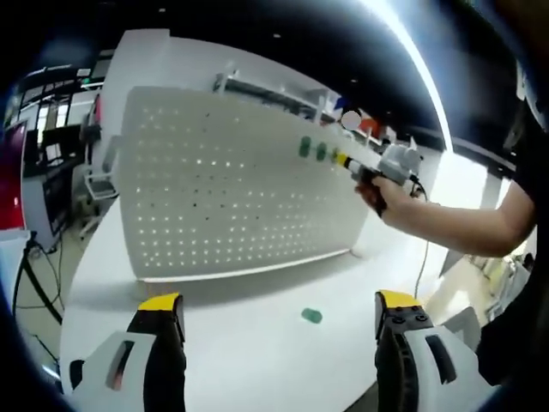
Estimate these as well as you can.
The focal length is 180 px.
(1) Work out how far the pegboard @ <232, 184> is from the camera's viewpoint. (in millimeters) Tell me briefly.
Solution: It's roughly 319 mm from the lens.
(2) is the tabletop @ <249, 335> further away than 140 mm from cam
Solution: Yes.
(3) I'd like the distance from the camera to pixel <290, 190>. (in millimeters) Tell me briefly.
Solution: Roughly 391 mm.
